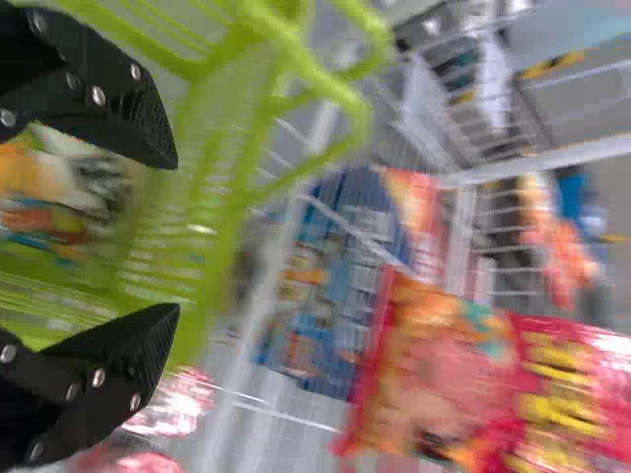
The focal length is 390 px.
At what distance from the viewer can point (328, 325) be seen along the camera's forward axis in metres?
0.421

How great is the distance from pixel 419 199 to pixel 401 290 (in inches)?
5.67

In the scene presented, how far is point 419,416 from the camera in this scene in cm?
28.9

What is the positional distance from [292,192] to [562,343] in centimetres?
25.0

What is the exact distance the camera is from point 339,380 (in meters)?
0.407

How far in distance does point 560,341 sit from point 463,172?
0.273 meters

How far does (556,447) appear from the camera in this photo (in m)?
0.271

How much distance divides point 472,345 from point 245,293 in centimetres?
27.7

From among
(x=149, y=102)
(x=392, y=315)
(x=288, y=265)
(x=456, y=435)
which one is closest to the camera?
(x=149, y=102)

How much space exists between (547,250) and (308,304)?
1.035m

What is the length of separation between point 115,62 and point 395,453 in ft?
0.988

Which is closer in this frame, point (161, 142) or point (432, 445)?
point (161, 142)

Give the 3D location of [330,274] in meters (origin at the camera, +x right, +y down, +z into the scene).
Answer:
(0.012, 0.046, 0.440)

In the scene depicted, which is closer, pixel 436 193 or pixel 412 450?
pixel 412 450

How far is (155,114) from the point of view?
0.459ft

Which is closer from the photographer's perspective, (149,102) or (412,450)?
(149,102)

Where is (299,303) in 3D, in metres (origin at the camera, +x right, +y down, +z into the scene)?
(-0.024, 0.079, 0.445)

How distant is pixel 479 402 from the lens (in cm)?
28.6

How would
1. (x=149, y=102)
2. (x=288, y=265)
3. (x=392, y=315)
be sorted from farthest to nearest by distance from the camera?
(x=288, y=265) → (x=392, y=315) → (x=149, y=102)

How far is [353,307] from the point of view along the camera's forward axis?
42.1 centimetres

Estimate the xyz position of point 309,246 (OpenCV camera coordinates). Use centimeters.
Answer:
(-1.3, 1.5, 46.6)

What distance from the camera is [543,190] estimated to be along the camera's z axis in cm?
120.0

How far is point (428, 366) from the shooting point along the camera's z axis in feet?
1.005
